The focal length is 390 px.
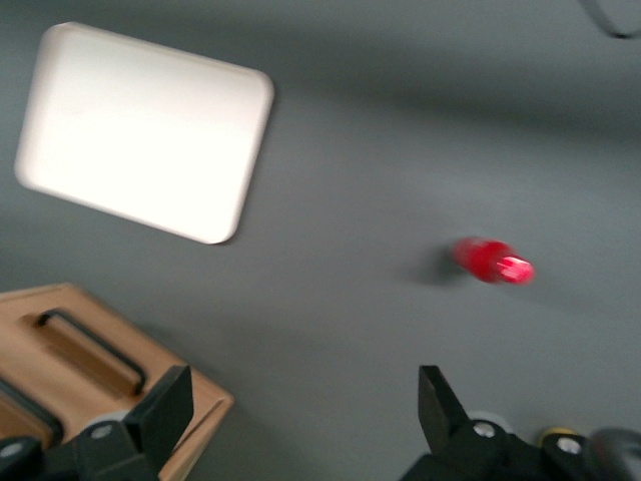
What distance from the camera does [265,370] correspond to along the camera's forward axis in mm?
606

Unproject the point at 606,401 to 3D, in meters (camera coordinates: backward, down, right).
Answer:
(-0.551, 0.231, 0.405)

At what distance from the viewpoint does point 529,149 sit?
54.5 centimetres

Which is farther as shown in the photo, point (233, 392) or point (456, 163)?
point (233, 392)

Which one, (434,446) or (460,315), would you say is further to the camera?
(460,315)

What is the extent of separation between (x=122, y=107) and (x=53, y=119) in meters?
0.12

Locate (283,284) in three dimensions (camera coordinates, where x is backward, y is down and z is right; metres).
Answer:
(-0.595, 0.066, -0.063)

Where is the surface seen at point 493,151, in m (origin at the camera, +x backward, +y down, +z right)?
(-0.550, -0.128, 0.241)

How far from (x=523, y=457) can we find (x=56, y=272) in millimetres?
737

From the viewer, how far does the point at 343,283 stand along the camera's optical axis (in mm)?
585

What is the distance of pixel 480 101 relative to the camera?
21.60 inches

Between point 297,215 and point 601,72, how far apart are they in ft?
1.54

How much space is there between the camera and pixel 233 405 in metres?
0.61

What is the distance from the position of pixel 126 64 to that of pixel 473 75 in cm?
53.0

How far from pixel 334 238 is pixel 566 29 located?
437 mm

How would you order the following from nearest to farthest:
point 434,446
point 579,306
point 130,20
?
point 434,446, point 579,306, point 130,20

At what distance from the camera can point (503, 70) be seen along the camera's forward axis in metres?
0.54

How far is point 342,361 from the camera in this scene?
592mm

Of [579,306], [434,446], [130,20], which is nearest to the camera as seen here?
[434,446]

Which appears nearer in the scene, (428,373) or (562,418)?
(428,373)

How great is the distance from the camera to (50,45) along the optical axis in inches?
24.38

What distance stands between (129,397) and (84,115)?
44.6 cm

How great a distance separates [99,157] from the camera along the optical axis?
0.62 meters
